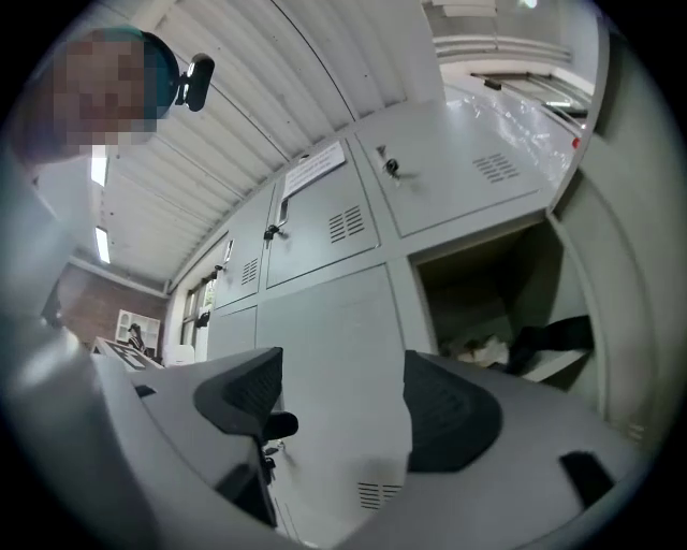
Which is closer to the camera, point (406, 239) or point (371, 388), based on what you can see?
point (371, 388)

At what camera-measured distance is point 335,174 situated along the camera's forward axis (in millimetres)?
369

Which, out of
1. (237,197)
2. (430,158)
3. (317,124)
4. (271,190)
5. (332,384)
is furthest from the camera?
(237,197)

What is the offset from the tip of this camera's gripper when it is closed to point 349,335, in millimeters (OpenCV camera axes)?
(15, 39, 114)

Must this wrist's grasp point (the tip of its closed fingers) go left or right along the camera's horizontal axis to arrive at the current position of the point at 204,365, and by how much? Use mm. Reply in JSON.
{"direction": "left", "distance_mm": 50}

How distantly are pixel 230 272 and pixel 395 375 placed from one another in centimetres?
53.5

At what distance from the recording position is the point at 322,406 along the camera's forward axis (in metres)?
0.198

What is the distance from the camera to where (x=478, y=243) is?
19.6 centimetres

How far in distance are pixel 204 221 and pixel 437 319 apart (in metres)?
2.674

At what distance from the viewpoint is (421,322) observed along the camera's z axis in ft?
0.601

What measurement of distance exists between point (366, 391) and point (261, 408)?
0.565 ft

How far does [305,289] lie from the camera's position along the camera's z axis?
287 millimetres

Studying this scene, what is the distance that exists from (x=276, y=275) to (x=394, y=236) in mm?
255

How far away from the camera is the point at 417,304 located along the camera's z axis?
19.3 cm

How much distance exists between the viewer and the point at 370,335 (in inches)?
8.15

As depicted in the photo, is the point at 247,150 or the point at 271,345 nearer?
the point at 271,345

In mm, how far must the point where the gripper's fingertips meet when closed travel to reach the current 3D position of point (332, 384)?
148

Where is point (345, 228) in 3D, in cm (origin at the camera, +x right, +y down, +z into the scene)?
(0.3, -7.9, 29.2)

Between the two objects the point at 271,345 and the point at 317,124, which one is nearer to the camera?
the point at 271,345

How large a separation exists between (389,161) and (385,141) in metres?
0.148

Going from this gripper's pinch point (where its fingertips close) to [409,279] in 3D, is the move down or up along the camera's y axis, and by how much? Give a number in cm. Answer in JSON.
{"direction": "up", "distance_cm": 4.1}

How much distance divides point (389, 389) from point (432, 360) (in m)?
0.147

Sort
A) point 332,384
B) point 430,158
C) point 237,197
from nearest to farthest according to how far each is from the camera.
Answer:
point 332,384 < point 430,158 < point 237,197

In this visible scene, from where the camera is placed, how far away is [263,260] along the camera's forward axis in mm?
385

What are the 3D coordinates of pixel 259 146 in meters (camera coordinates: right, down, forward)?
(-0.782, -1.155, 1.179)

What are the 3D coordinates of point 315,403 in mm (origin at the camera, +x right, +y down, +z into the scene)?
(-44, 202, 205)

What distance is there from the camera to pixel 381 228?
25.5cm
